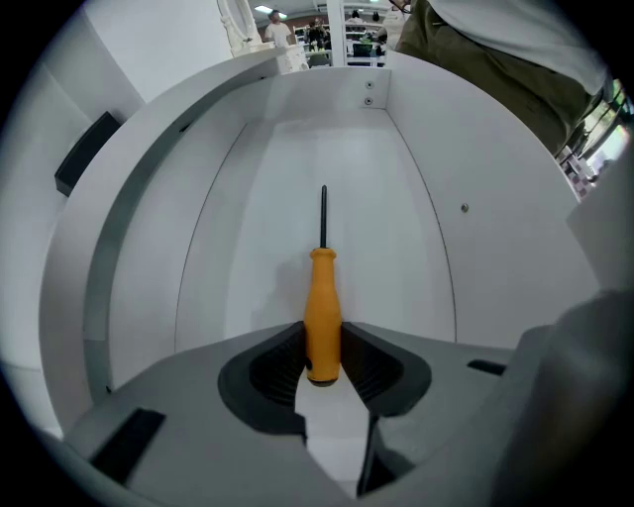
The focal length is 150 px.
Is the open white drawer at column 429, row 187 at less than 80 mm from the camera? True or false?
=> false
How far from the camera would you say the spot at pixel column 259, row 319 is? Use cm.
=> 11.4 cm.
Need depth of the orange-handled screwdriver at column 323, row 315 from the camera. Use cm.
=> It's about 9.7 cm away.
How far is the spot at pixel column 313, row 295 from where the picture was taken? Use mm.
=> Around 100 mm.
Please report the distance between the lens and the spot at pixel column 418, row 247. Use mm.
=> Maybe 119 mm.
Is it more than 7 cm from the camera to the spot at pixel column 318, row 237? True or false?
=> true
